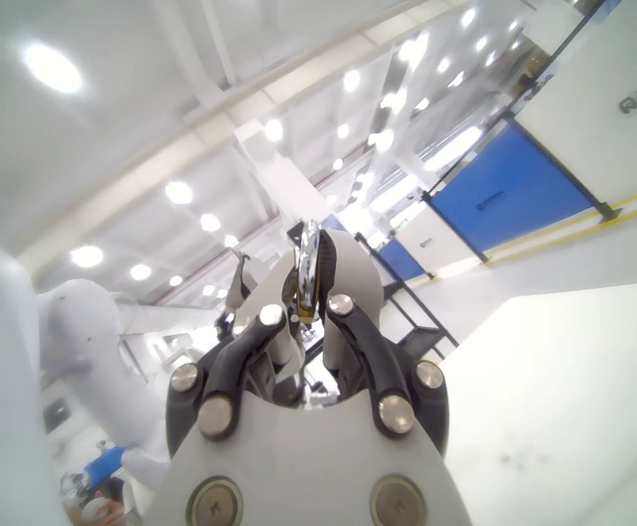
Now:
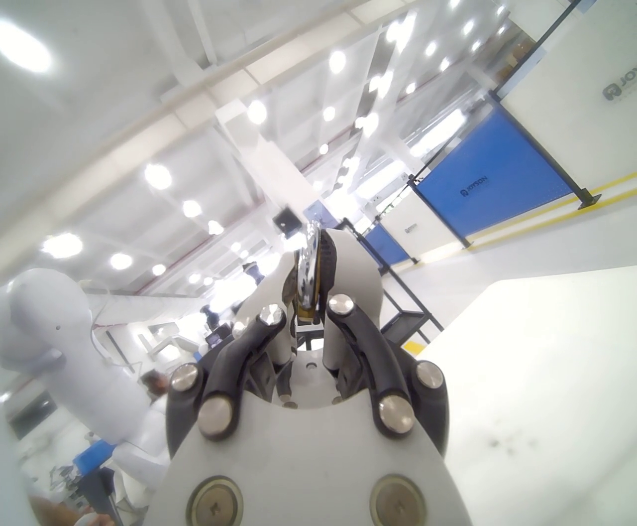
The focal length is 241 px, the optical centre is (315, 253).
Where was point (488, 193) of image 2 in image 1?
[505, 207]
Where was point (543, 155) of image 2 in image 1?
[561, 168]
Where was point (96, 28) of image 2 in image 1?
[124, 53]
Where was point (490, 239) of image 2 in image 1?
[509, 254]
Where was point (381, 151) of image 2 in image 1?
[396, 166]
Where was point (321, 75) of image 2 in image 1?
[336, 94]
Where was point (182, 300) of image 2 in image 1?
[197, 311]
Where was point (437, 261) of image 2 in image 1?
[454, 276]
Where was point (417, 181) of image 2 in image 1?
[432, 195]
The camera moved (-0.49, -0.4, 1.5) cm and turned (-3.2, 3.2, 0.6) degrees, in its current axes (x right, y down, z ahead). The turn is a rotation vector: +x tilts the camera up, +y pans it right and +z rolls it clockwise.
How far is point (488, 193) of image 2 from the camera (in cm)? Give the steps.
Same point in image 1: (505, 207)
Lens distortion: too large to triangulate
Estimated depth: about 241.3 cm
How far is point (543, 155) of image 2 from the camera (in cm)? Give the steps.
Same point in image 1: (561, 168)
Lens distortion: too large to triangulate
Estimated depth: about 178.9 cm
